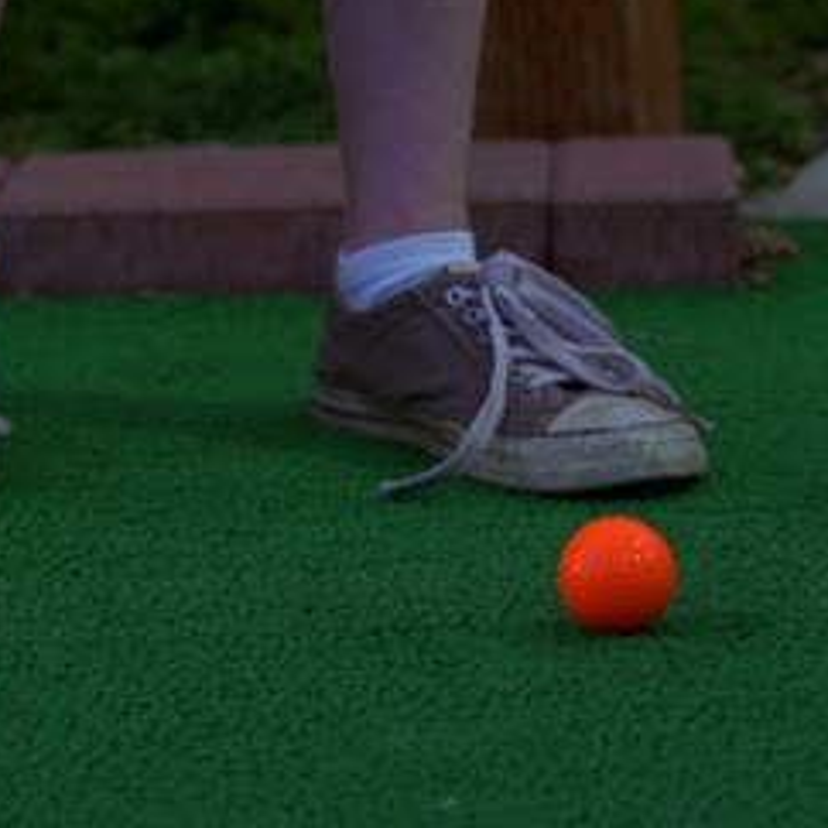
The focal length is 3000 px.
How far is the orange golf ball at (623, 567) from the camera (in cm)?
185.1
